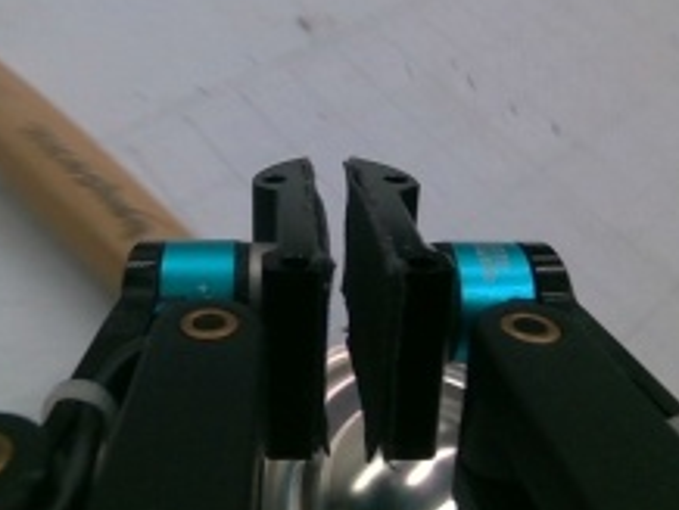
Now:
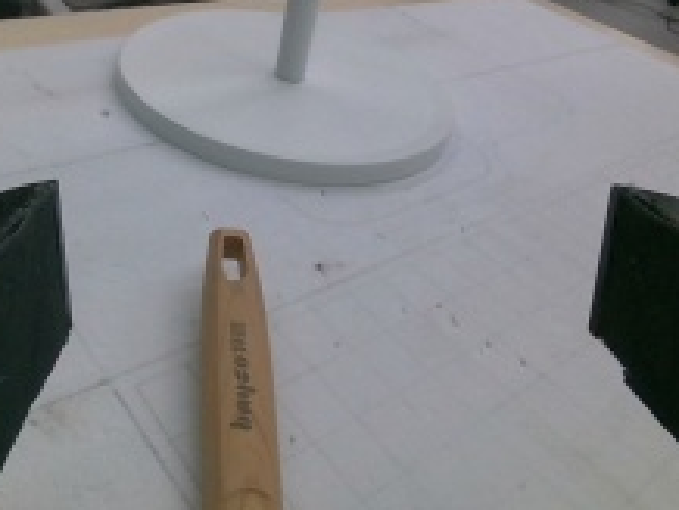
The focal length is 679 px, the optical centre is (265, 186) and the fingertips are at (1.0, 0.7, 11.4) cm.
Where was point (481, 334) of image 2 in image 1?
[504, 97]
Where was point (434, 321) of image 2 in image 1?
[446, 84]
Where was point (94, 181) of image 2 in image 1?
out of view
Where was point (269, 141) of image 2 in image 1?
out of view
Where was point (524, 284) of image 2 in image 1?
[561, 36]
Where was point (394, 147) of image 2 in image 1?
out of view
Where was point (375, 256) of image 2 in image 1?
[375, 8]
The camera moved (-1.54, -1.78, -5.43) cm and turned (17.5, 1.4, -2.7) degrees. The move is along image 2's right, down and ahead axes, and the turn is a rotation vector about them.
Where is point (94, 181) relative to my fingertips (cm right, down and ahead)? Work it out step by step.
Same point in image 1: out of view, so can't triangulate
Estimated depth ≈ 32.0 cm
Right of the camera = (x - centre x) · depth / focal length = (94 - 265) · 32.0 / 679 = -8.1 cm
Down from the camera = (y - centre y) · depth / focal length = (181 - 186) · 32.0 / 679 = -0.2 cm
From the fingertips = (right, down, depth) - fingertips = (-8.1, -0.2, 32.0) - (1.0, 0.7, 11.4) = (-9.1, -0.9, 20.6) cm
Between the fingers? no
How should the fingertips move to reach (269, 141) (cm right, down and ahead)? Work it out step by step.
Same point in image 1: out of view, so can't triangulate
Estimated depth ≈ 35.6 cm
Right of the camera = (x - centre x) · depth / focal length = (269 - 265) · 35.6 / 679 = 0.2 cm
Down from the camera = (y - centre y) · depth / focal length = (141 - 186) · 35.6 / 679 = -2.4 cm
From the fingertips = (right, down, depth) - fingertips = (0.2, -2.4, 35.6) - (1.0, 0.7, 11.4) = (-0.8, -3.1, 24.2) cm
Between the fingers? no
